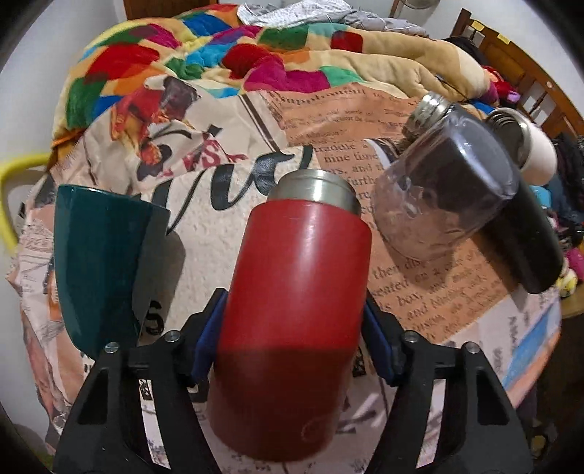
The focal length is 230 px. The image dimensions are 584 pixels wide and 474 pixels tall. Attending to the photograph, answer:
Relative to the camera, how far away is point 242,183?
0.150m

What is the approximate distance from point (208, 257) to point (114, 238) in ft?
0.213

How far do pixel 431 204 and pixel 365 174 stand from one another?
6.7cm

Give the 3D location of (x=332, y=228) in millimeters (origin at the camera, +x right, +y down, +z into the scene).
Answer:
(15, -3, 85)

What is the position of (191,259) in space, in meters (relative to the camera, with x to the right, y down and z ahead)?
(-0.064, 0.015, 0.131)

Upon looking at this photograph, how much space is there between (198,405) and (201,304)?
67 millimetres

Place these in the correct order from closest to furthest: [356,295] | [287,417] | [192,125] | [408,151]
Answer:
[287,417] < [356,295] < [408,151] < [192,125]

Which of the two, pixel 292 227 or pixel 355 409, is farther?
pixel 355 409

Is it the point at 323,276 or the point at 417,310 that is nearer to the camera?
the point at 323,276

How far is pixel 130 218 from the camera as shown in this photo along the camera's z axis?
7.8cm

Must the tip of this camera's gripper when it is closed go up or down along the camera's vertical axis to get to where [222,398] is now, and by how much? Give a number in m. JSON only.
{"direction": "down", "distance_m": 0.030}

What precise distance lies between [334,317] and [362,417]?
0.093 metres

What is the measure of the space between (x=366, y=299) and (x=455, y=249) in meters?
0.106

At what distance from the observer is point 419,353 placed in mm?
63

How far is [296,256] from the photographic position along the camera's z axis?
0.262 feet

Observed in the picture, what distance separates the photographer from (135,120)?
8.79 inches

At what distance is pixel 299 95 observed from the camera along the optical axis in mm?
300

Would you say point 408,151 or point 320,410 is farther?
point 408,151

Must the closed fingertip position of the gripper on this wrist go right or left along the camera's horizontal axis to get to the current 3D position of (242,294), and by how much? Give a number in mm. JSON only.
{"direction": "left", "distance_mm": 19}

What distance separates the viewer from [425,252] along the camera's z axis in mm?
128

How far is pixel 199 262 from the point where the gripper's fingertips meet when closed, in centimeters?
6.1

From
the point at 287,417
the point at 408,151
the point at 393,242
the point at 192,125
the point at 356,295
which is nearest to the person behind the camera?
the point at 287,417

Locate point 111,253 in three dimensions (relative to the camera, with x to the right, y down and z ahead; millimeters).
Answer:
(-77, 8, 72)

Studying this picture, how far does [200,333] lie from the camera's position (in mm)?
76

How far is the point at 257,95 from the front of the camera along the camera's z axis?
0.932 feet

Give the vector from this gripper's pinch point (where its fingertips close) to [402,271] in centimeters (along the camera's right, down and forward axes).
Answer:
(7.3, -1.1, 0.5)

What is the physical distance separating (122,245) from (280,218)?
70mm
